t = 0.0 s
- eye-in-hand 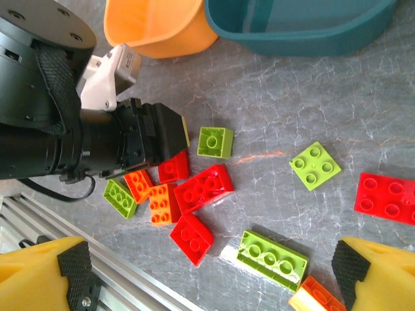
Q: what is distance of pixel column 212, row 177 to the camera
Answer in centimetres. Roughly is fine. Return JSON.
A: {"answer_cm": 27}
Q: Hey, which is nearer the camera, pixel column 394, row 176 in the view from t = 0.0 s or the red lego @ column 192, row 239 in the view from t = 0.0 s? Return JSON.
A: {"answer": "pixel column 394, row 176 in the view from t = 0.0 s"}
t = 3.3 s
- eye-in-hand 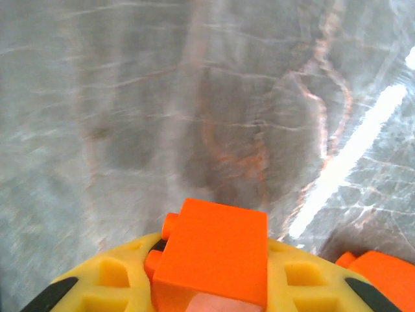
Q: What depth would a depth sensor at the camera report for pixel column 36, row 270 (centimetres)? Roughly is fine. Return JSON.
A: {"answer_cm": 16}
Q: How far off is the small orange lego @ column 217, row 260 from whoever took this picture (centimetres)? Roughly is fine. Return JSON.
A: {"answer_cm": 7}
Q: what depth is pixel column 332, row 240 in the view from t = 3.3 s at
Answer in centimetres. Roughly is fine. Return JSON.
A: {"answer_cm": 10}
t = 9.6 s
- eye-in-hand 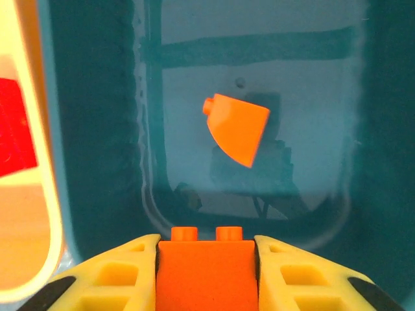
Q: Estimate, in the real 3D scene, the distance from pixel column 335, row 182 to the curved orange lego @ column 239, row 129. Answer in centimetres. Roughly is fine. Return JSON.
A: {"answer_cm": 7}
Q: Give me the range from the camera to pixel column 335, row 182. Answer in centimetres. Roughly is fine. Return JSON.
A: {"answer_cm": 15}
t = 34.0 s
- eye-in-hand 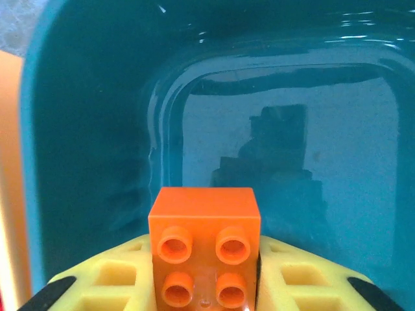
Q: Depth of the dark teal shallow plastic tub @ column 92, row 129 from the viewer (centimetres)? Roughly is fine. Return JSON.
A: {"answer_cm": 9}
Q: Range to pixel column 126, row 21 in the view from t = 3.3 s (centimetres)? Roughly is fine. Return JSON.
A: {"answer_cm": 8}
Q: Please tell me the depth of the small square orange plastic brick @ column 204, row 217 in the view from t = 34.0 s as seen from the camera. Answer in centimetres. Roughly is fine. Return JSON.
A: {"answer_cm": 7}
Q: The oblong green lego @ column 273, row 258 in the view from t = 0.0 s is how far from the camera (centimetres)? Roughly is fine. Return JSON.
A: {"answer_cm": 24}
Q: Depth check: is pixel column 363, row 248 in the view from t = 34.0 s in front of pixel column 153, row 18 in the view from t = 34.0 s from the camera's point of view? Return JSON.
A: {"answer": false}
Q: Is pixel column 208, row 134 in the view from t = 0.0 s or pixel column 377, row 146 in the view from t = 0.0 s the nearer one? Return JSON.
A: {"answer": "pixel column 377, row 146 in the view from t = 0.0 s"}
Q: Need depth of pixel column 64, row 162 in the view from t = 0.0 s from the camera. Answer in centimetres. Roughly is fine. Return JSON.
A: {"answer_cm": 19}
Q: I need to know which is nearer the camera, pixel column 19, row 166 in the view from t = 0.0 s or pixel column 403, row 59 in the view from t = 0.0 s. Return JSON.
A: {"answer": "pixel column 19, row 166 in the view from t = 0.0 s"}
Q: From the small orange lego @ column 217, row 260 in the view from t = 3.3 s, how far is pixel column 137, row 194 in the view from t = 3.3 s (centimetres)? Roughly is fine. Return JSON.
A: {"answer_cm": 6}
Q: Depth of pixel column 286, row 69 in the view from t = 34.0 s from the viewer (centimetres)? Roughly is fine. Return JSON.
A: {"answer_cm": 12}
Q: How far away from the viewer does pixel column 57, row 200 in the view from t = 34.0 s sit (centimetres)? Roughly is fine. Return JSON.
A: {"answer_cm": 9}
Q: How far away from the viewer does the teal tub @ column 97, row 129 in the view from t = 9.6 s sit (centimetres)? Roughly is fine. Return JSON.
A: {"answer_cm": 14}
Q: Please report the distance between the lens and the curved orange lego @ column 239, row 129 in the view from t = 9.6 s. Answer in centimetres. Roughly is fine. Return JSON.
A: {"answer_cm": 13}
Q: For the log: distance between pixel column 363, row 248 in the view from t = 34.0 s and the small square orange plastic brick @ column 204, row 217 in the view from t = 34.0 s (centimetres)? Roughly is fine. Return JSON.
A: {"answer_cm": 9}
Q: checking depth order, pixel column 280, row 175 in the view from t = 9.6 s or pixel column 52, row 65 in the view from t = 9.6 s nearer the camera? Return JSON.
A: {"answer": "pixel column 52, row 65 in the view from t = 9.6 s"}
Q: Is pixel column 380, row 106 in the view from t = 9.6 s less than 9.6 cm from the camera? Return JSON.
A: {"answer": false}
